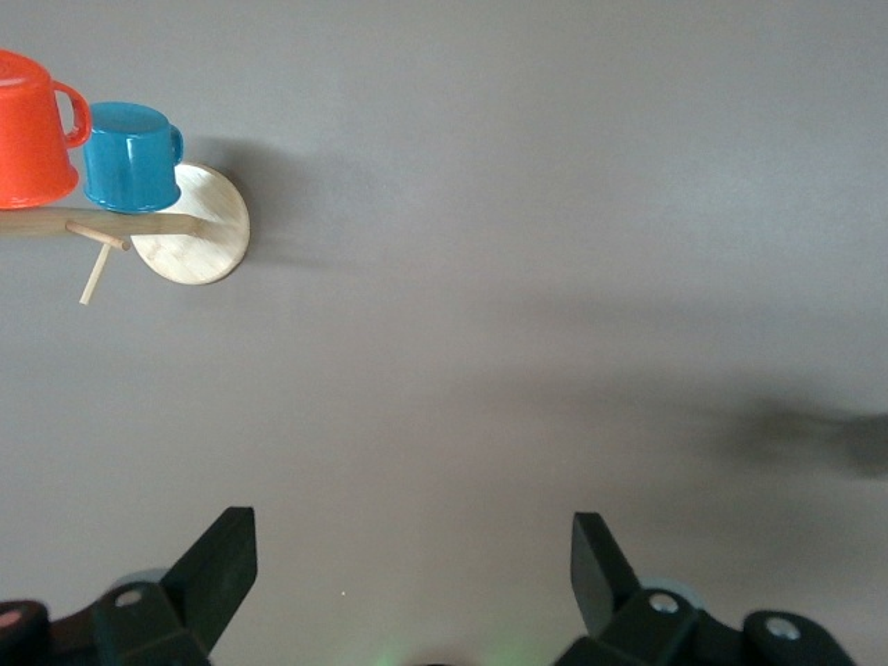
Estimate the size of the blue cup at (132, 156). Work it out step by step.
True span ≈ 8.9 cm
Opposite edges: (129, 213), (136, 105)
Span in the image = sqrt((136 - 129)^2 + (213 - 105)^2) = 108 px
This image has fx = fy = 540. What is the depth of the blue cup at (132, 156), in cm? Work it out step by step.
Depth = focal length * true span / span in the image = 540 * 8.9 / 108 = 44.5 cm
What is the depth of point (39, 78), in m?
0.31
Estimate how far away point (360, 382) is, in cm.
62.8
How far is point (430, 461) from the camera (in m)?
0.65
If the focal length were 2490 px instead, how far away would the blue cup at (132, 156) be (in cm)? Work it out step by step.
Depth = focal length * true span / span in the image = 2490 * 8.9 / 108 = 205.2 cm
